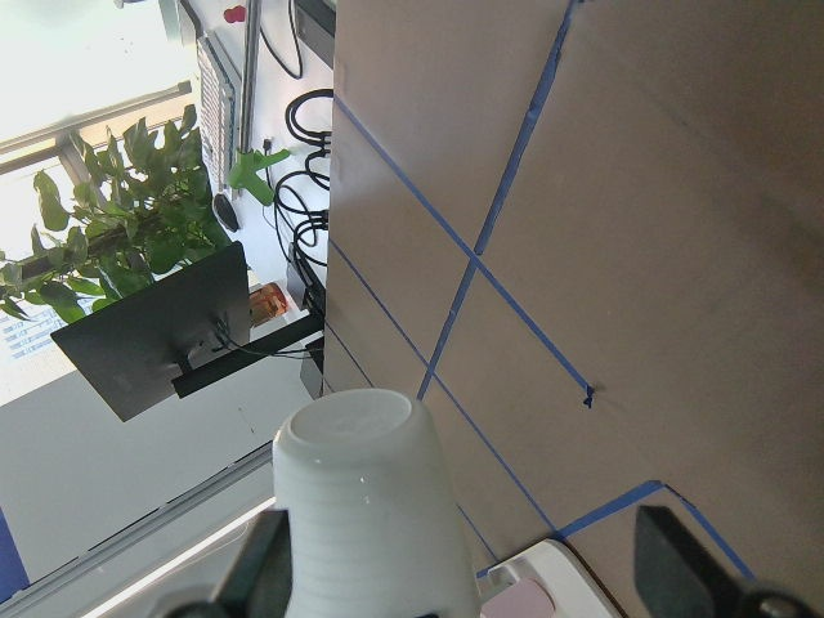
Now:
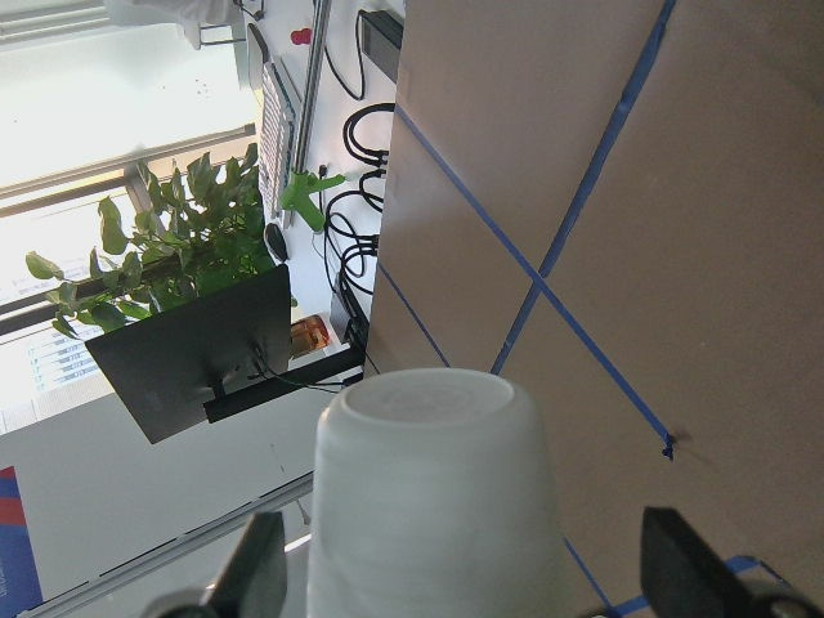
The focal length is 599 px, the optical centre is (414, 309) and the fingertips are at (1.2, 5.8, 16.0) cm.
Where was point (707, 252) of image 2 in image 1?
[606, 239]
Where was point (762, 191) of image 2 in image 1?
[643, 192]
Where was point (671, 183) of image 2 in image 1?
[574, 181]
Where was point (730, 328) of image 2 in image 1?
[628, 300]
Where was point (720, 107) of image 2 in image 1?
[607, 122]
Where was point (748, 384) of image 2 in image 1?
[645, 344]
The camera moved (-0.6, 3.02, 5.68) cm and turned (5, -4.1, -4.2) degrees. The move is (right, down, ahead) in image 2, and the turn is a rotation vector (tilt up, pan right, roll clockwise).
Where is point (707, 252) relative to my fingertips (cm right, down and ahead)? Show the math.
Match in image 1: (606, 239)
Lens distortion: small
Without the rotation = (606, 239) rotated by (-5, 4.1, 4.2) degrees = (656, 307)
Shift in y = 307 - 252 = 55 px
Pixels from centre = 307 - 309 = -2 px
Depth = (focal length * move down - pixels from centre * move ahead) / shift = (599 * 3.02 - (-2) * 5.68) / 55 = (1808.98 - (-11.36)) / 55 = 1820.34 / 55 = 33.1 cm
Right of the camera = (x - centre x) * depth / focal length = (707 - 414) * 33.1 / 599 = 16.2 cm
Down from the camera = (y - centre y) * depth / focal length = (252 - 309) * 33.1 / 599 = -3.1 cm
Offset = (right, down, depth) - fingertips = (16.2, -3.1, 33.1) - (1.2, 5.8, 16.0) = (15.0, -8.9, 17.1) cm
Is that point where the fingertips would close? no
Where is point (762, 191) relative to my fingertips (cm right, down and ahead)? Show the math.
Match in image 1: (643, 192)
Lens distortion: small
Without the rotation = (643, 192) rotated by (-5, 4.1, 4.2) degrees = (697, 262)
Shift in y = 262 - 191 = 71 px
Pixels from centre = 262 - 309 = -47 px
Depth = (focal length * move down - pixels from centre * move ahead) / shift = (599 * 3.02 - (-47) * 5.68) / 71 = (1808.98 - (-266.96)) / 71 = 2075.94 / 71 = 29.2 cm
Right of the camera = (x - centre x) * depth / focal length = (762 - 414) * 29.2 / 599 = 17.0 cm
Down from the camera = (y - centre y) * depth / focal length = (191 - 309) * 29.2 / 599 = -5.8 cm
Offset = (right, down, depth) - fingertips = (17.0, -5.8, 29.2) - (1.2, 5.8, 16.0) = (15.8, -11.6, 13.2) cm
Is that point where the fingertips would close? no
